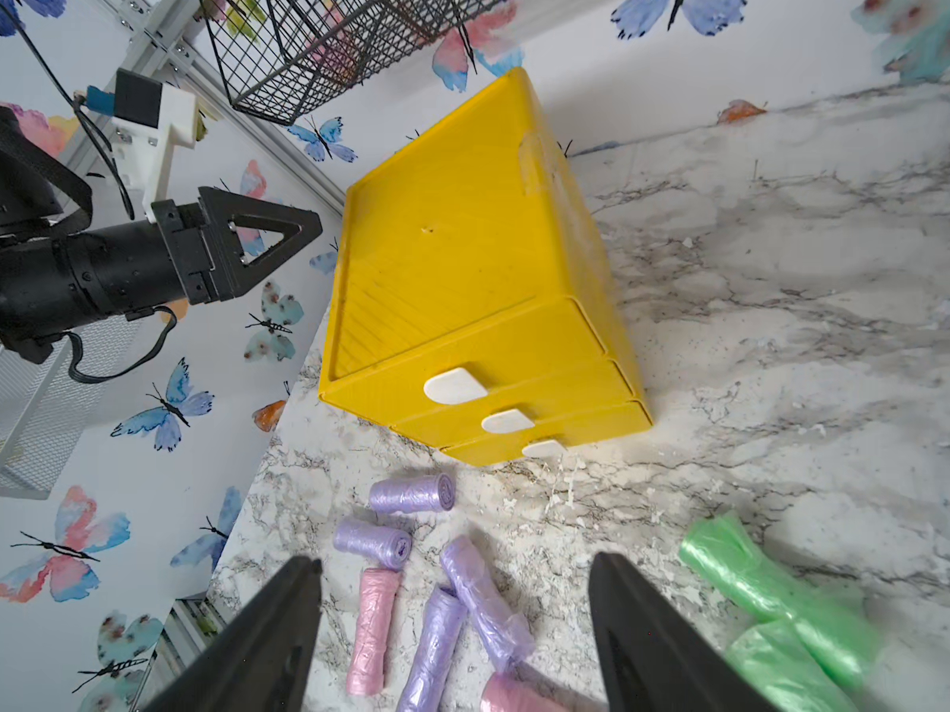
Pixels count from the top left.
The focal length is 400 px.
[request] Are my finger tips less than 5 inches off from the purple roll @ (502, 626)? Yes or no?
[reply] No
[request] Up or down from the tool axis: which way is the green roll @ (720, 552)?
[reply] Down
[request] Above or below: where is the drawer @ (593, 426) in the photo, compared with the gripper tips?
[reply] Above
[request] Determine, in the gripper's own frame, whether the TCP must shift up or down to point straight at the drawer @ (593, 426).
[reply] Down
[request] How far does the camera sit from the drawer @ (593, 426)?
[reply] 13.4 inches
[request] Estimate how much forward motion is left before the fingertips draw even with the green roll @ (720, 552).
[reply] 5.0 inches
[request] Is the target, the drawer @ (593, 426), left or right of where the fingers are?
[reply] Right
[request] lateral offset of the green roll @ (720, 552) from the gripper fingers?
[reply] 7.4 inches to the right
